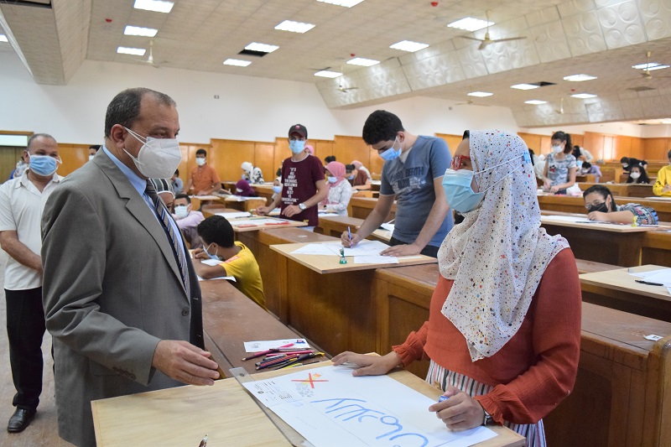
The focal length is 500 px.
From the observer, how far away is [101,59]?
12000mm

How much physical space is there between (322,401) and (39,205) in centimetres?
237

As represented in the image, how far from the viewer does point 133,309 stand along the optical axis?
1231mm

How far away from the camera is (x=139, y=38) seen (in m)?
10.2

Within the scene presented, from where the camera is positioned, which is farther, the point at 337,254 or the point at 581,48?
the point at 581,48

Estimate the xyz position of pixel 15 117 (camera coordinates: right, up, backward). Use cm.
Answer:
(-726, 240, -1140)

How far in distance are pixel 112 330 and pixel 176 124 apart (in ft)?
1.91

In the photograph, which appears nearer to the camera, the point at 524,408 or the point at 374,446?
the point at 374,446

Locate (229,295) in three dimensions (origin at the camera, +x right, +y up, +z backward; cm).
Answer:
(-56, -38, -263)

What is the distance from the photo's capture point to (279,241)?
378 centimetres

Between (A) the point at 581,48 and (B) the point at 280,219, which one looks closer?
(B) the point at 280,219

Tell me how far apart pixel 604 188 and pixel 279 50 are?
27.4ft

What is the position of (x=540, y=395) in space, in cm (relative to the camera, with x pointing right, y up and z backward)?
(46, -39, -113)

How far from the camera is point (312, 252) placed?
2748 mm

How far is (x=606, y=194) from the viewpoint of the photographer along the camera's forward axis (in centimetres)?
451

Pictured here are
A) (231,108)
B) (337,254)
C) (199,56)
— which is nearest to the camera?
(337,254)

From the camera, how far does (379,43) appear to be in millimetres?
10438

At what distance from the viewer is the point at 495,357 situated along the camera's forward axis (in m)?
1.21

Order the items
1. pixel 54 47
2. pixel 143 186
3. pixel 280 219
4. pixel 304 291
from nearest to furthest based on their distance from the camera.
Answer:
pixel 143 186 → pixel 304 291 → pixel 280 219 → pixel 54 47

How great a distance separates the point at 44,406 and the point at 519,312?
293 cm

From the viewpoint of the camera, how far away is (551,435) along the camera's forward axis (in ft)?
5.60

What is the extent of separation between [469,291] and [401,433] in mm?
421

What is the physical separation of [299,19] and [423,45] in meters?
3.12
